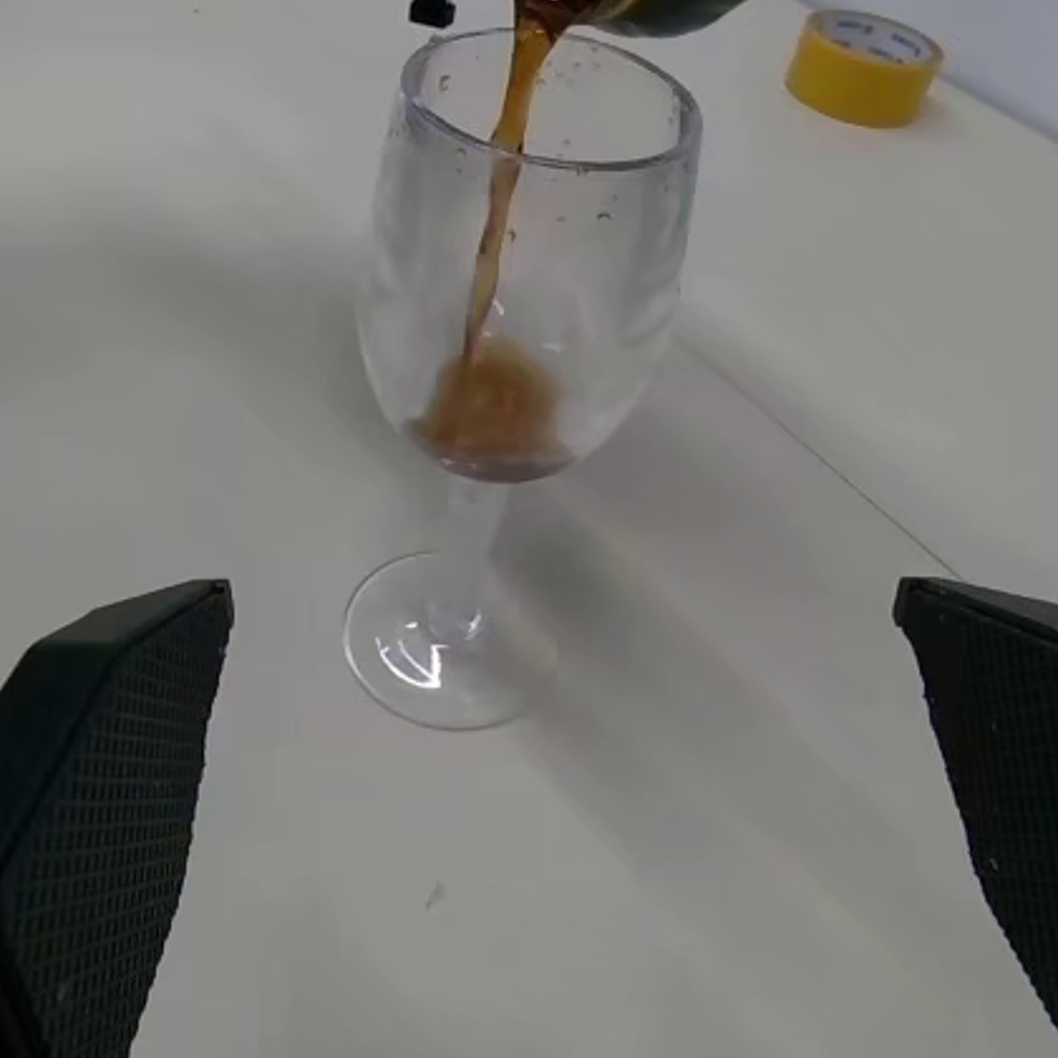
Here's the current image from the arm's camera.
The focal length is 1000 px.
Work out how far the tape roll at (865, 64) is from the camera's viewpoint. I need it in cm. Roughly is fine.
Roughly 62 centimeters
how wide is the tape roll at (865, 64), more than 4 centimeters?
Yes
